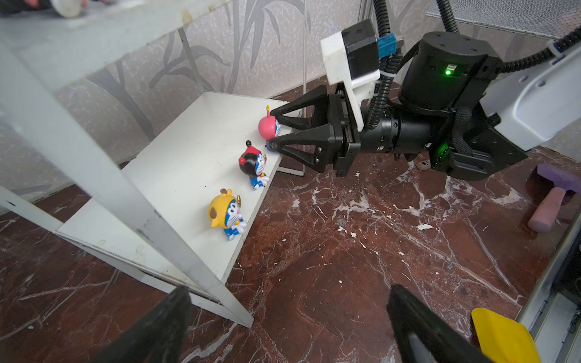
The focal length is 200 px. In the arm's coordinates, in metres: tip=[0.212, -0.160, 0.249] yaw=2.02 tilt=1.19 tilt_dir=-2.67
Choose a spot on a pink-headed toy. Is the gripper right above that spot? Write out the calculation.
Pink-headed toy: pixel (267, 125)
Going straight down, the gripper lands at: (296, 348)
Offset right in the picture ≈ -0.026 m
Offset up in the picture ≈ 0.189 m
Picture right, in the arm's axes = (cos(yaw), sin(yaw)) = (cos(2.02), sin(2.02)) = (-0.434, 0.901)
Picture up, in the arm's axes = (-sin(yaw), cos(yaw)) = (-0.901, -0.434)
Move = offset right × picture right + offset up × picture up = -0.026 × (-0.434, 0.901) + 0.189 × (-0.901, -0.434) = (-0.159, -0.105) m
Target = tip + move = (0.212, -0.160) + (-0.159, -0.105) = (0.053, -0.265) m
Distance to move = √((-0.159)² + (-0.105)²) = 0.191 m
Lined up (within 0.02 m)? 0.191 ≥ 0.02, so no
